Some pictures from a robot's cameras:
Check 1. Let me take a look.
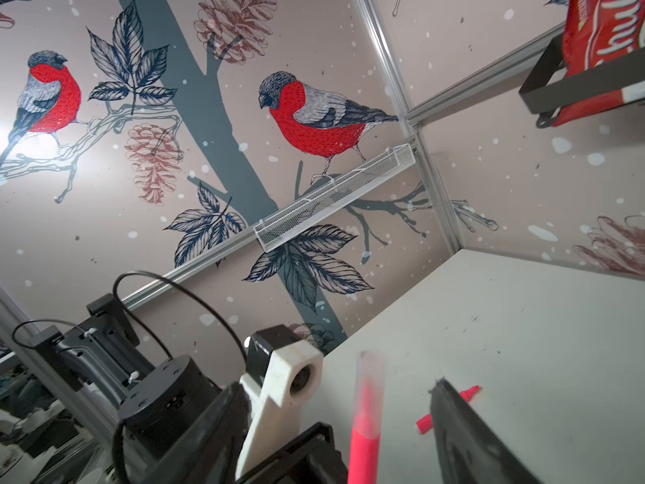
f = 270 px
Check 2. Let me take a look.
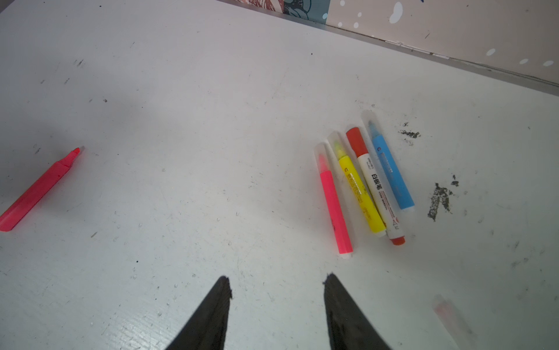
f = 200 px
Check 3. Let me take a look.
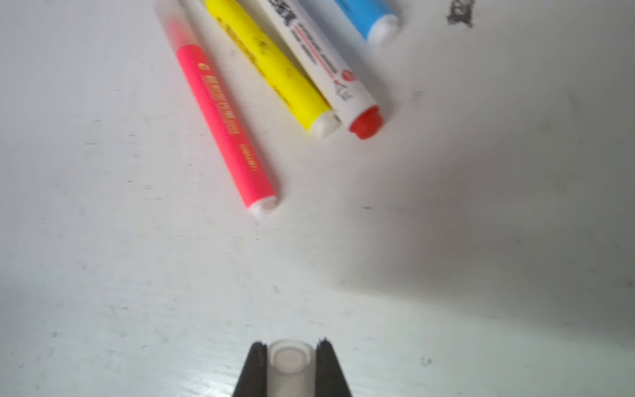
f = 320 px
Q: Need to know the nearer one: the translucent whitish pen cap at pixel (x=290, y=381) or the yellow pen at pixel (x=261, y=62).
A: Closer: the translucent whitish pen cap
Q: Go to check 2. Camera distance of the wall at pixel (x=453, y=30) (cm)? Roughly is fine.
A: Roughly 31 cm from the viewpoint.
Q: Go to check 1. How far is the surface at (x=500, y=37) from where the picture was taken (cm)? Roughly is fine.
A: The depth is 50 cm.
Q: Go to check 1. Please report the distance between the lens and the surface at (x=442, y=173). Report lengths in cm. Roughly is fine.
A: 81 cm or so.
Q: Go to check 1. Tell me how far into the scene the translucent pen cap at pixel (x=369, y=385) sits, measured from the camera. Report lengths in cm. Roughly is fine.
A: Estimated at 14 cm.
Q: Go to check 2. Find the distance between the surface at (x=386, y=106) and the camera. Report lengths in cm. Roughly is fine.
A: Looks like 29 cm.
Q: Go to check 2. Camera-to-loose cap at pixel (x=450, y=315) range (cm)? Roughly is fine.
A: Somewhere near 21 cm.
